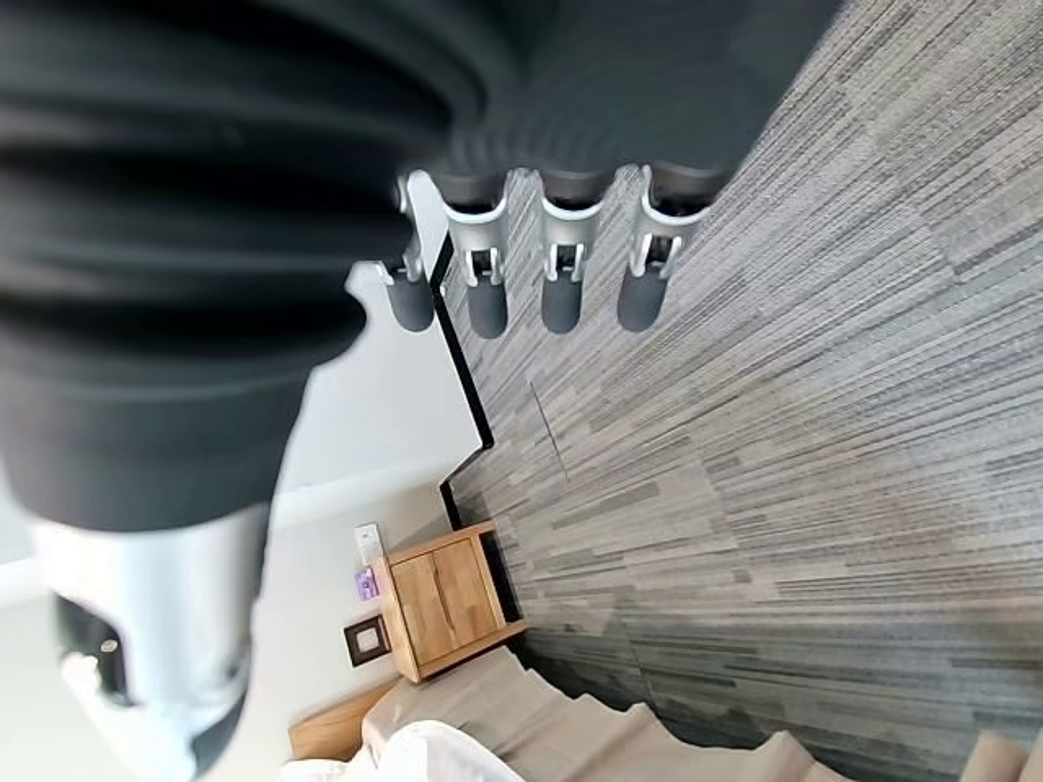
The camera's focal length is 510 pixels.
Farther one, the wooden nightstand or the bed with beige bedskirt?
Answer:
wooden nightstand
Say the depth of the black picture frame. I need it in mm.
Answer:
1649
